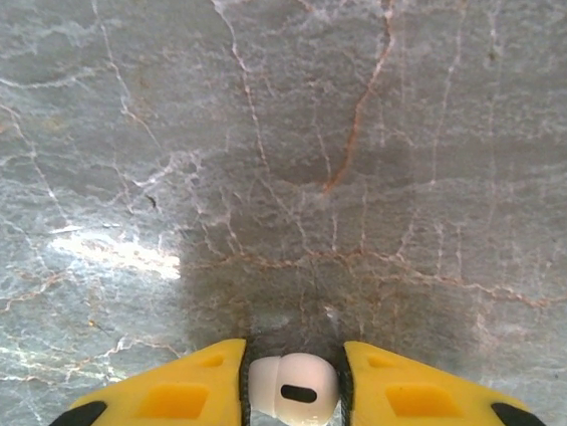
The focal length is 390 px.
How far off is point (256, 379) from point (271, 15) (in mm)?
76

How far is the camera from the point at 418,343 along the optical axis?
90 millimetres

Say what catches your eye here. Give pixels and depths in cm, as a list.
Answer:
- white earbud (293,381): 8.6 cm

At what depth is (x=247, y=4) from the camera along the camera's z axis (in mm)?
66

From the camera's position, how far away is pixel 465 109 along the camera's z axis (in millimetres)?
70

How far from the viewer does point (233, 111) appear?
0.240 ft

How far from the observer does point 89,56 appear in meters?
0.071

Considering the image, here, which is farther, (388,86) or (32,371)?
(32,371)

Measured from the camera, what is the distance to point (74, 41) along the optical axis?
7.0 centimetres

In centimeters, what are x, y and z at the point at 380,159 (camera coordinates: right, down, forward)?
(1.9, -1.0, 7.5)

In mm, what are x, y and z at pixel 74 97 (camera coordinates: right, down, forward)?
(-39, -21, 74)

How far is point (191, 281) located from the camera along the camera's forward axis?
0.087 m

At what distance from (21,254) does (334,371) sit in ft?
0.247

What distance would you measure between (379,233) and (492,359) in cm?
4.4

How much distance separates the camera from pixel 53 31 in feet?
0.229

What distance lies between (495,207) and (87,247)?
8.6 centimetres
